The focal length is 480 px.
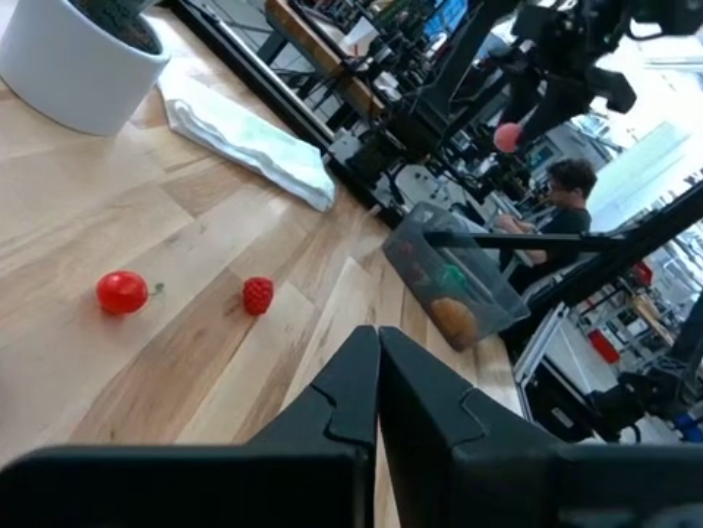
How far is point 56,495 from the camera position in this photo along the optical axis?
0.034 meters

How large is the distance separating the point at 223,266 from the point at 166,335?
97mm

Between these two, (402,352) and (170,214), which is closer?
(402,352)

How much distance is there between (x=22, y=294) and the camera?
22.6 cm

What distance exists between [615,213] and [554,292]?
160.77 inches

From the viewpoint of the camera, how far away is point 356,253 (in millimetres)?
581

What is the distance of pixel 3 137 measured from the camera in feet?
0.931

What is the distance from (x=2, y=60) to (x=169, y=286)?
195 mm

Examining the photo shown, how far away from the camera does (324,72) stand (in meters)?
1.649

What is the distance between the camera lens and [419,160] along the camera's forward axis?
72.7 cm

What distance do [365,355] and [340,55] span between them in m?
1.758

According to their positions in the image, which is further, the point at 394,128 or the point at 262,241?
the point at 394,128

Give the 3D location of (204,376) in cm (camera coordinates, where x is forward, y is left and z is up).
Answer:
(27.6, 8.7, -6.6)

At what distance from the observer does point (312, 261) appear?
0.480 metres

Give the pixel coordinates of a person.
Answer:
(566, 191)

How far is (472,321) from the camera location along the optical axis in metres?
0.607

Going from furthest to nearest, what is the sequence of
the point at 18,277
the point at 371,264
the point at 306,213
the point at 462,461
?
the point at 371,264 > the point at 306,213 > the point at 18,277 > the point at 462,461

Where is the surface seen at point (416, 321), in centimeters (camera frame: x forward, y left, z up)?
(57.9, -7.9, -7.0)
